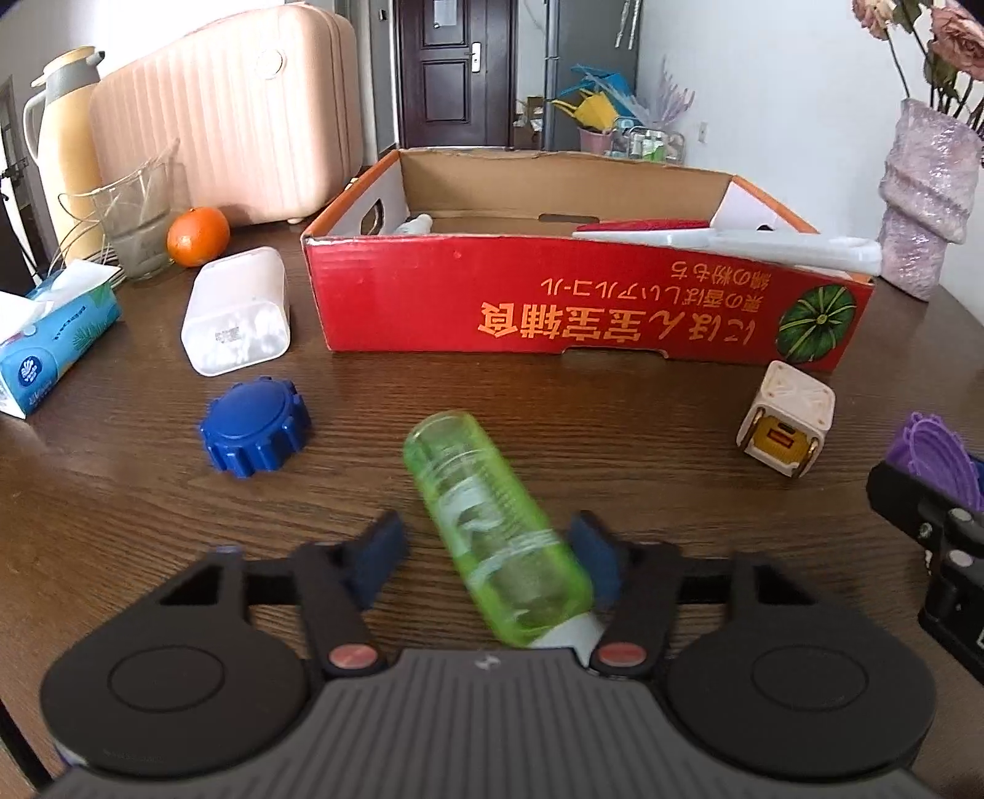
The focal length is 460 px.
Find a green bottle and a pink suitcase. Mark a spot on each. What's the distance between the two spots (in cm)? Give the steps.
Green bottle: at (527, 584), depth ≈ 12.3 cm
Pink suitcase: at (257, 93), depth ≈ 30.6 cm
Difference across the image ≈ 40.5 cm
Depth difference = 30.6 − 12.3 = 18.3 cm
Total distance = √(difference across the image² + depth difference²) = √(40.5² + 18.3²) = 44.4 cm
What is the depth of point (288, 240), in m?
0.386
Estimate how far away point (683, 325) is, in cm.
22.7
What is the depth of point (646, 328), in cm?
23.0
